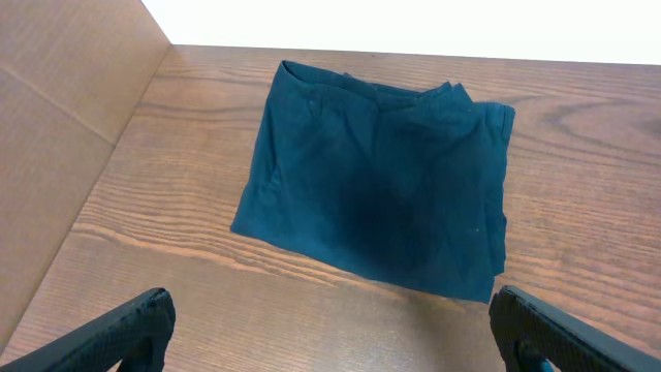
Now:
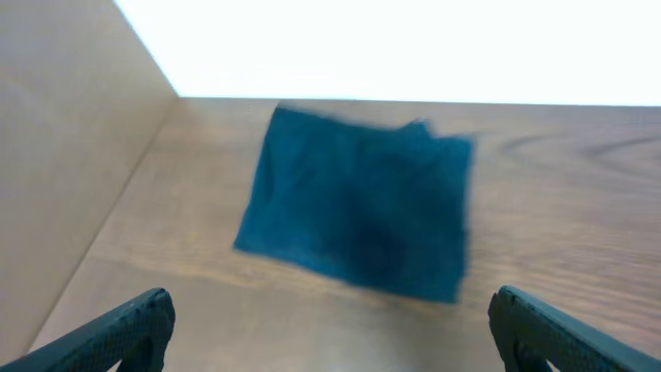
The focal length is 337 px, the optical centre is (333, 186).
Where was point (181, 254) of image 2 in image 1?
[175, 232]
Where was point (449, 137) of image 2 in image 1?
[484, 104]
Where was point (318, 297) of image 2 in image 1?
[328, 286]
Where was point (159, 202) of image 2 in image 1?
[149, 171]
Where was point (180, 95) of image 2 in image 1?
[173, 43]
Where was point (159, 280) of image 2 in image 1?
[151, 261]
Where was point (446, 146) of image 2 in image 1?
[481, 115]
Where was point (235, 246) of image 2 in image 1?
[235, 227]
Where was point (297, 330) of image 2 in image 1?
[305, 323]
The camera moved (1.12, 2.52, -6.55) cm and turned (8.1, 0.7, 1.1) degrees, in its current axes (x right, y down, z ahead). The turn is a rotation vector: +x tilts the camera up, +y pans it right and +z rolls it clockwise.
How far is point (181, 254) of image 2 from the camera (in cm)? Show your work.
Same point in image 1: (175, 232)
Lens distortion: small
Corrected for the turn = (175, 232) rotated by (-8.1, -0.7, -1.1) degrees = (166, 285)
Disparity in y = 285 − 254 = 31 px
Pixels from centre = 285 − 186 = 99 px
Depth = (focal length × move down − pixels from centre × move ahead) / disparity = (337 × 2.52 − 99 × (-6.55)) / 31 = (849.24 − (-648.45)) / 31 = 1497.69 / 31 = 48.3 cm
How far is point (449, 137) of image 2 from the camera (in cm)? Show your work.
Same point in image 1: (484, 104)
Lens distortion: small
Corrected for the turn = (484, 104) rotated by (-8.1, -0.7, -1.1) degrees = (474, 151)
Disparity in x = 474 − 449 = 25 px
Pixels from centre = 474 − 333 = 141 px
Depth = (focal length × move right − pixels from centre × move ahead) / disparity = (337 × 1.12 − 141 × (-6.55)) / 25 = (377.44 − (-923.55)) / 25 = 1300.99 / 25 = 52.0 cm
